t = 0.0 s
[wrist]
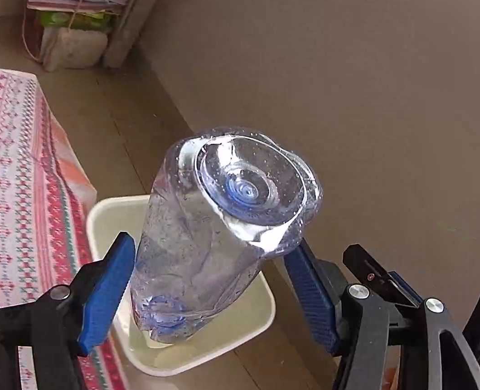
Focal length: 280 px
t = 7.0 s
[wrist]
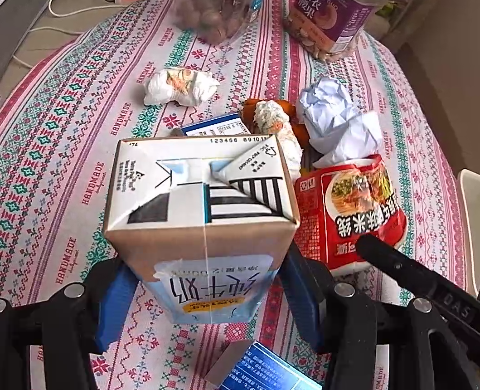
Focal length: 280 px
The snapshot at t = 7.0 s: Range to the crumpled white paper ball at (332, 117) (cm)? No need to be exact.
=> 26
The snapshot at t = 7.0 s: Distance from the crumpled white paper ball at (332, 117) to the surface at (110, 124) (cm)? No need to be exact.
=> 22
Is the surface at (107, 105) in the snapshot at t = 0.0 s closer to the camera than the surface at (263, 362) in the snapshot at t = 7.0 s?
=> Nope
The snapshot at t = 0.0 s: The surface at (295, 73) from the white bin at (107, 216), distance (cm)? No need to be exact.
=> 47
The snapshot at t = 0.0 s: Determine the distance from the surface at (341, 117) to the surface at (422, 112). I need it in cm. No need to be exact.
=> 17
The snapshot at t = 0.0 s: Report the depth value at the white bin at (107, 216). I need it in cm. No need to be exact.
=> 33
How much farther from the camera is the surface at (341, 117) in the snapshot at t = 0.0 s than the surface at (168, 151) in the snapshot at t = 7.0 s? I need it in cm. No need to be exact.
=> 43
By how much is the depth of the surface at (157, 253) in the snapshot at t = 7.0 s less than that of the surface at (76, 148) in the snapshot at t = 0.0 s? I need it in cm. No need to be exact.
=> 54
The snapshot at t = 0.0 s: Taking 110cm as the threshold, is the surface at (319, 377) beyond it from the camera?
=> Nope
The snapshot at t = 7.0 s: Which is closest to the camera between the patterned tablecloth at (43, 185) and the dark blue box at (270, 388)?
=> dark blue box
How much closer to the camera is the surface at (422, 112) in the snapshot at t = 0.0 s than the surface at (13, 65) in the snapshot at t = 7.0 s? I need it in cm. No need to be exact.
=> 7
